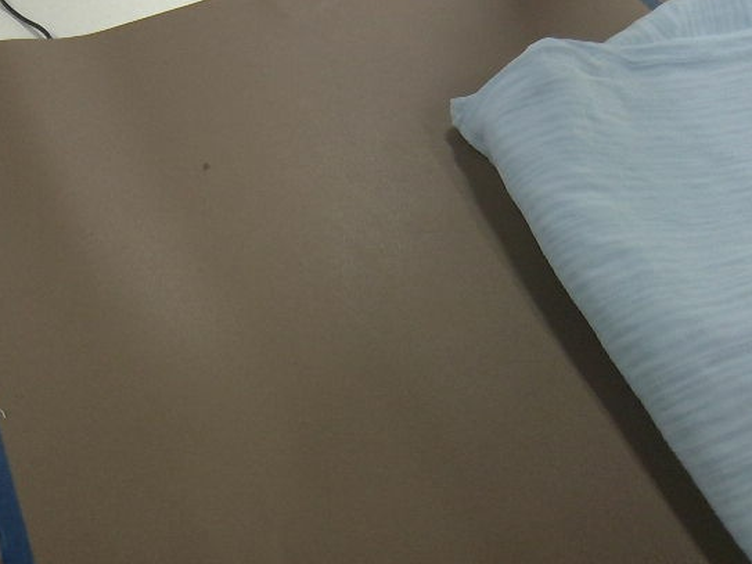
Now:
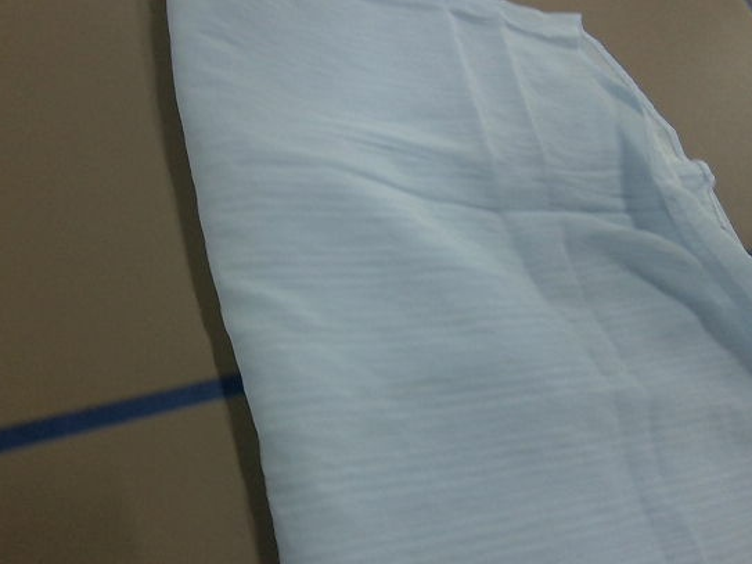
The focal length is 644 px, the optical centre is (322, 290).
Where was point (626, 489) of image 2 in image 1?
out of view
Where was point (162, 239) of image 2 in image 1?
[623, 486]
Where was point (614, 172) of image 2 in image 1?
out of view
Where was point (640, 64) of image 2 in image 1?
out of view
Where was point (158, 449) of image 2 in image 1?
out of view
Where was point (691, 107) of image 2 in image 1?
out of view
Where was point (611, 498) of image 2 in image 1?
out of view
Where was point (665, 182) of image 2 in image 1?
out of view
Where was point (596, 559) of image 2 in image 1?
out of view
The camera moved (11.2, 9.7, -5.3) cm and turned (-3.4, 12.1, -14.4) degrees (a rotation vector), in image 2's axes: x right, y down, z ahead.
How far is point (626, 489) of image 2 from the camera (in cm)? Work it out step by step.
Match in image 1: out of view, so can't triangulate
Estimated depth ≈ 31.0 cm
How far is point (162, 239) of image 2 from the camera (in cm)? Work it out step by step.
Match in image 1: (623, 486)
Lens distortion: small
With the camera's turn undone = (623, 486) rotated by (3.4, -12.1, 14.4) degrees = (420, 481)
Shift in x = 420 - 162 = 258 px
Pixels from centre = 420 - 322 = 98 px
Depth = (focal length * move right - pixels from centre * move ahead) / shift = (644 * 11.2 - 98 * (-5.3)) / 258 = (7212.8 - (-519.4)) / 258 = 7732.2 / 258 = 30.0 cm
